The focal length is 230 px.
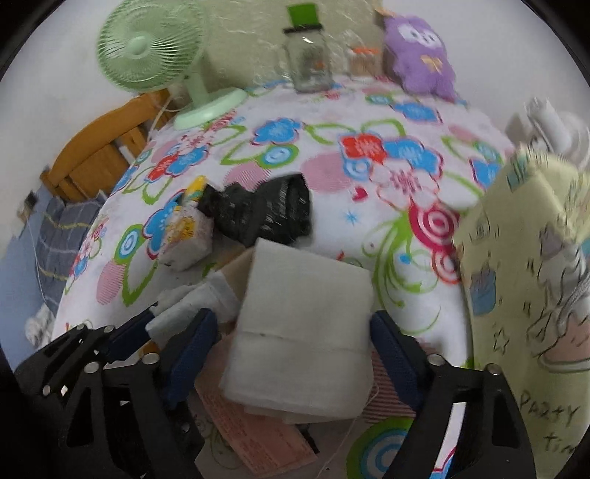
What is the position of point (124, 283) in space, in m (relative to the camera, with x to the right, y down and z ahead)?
(-0.175, 0.032, 0.187)

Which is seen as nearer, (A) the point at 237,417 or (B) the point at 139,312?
(A) the point at 237,417

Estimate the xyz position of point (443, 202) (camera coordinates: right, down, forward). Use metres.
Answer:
(0.135, -0.045, 0.167)

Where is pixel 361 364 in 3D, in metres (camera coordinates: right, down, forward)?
(0.032, 0.053, 0.095)

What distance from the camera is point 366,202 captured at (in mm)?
182

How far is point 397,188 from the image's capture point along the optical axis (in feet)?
0.607

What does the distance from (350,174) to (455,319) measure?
0.156 meters

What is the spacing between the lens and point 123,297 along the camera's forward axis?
7.00 inches

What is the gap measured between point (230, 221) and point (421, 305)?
14.9 centimetres

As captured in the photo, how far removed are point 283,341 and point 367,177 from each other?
167 millimetres

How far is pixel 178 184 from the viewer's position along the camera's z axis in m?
0.255

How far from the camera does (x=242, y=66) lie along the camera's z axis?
0.399 meters

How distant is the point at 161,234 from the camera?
0.693 ft

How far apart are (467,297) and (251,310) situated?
136 mm

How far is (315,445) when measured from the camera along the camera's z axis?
9.6 cm

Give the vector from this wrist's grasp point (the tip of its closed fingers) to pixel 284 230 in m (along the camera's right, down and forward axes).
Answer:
(-0.006, -0.050, 0.008)

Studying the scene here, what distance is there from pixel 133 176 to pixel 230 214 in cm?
29.8

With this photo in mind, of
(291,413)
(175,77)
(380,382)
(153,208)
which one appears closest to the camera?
(291,413)

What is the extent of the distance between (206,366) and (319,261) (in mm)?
87

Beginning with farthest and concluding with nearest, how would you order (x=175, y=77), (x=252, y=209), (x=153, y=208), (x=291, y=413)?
(x=175, y=77) → (x=153, y=208) → (x=252, y=209) → (x=291, y=413)

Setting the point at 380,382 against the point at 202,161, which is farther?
the point at 202,161

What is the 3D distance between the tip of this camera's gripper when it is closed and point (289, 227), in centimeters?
5.2

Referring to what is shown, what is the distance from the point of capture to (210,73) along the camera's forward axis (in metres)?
0.405

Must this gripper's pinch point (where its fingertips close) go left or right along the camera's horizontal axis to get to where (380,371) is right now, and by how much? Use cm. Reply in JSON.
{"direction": "right", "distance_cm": 5.1}

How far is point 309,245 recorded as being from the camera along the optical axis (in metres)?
0.169

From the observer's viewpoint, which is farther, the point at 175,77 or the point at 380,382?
the point at 175,77

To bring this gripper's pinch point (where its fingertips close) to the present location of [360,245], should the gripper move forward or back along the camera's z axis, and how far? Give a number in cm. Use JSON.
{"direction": "forward", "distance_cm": 3.2}
